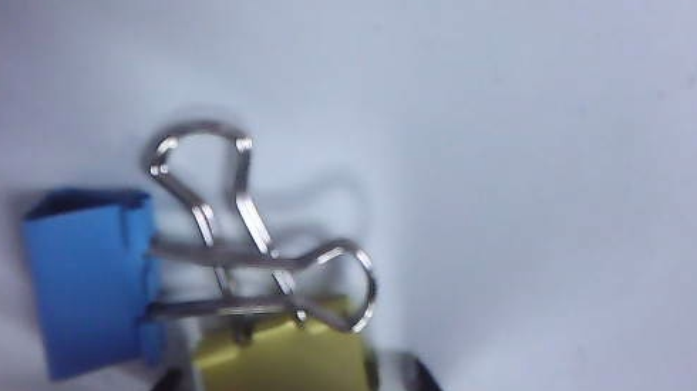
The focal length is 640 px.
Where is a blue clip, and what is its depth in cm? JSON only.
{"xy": [87, 280], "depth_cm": 8.9}
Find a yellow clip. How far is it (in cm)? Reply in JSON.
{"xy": [286, 387], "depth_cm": 9.4}
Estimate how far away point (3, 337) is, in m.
0.104
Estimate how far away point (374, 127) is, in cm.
9.2
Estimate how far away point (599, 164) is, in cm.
9.2
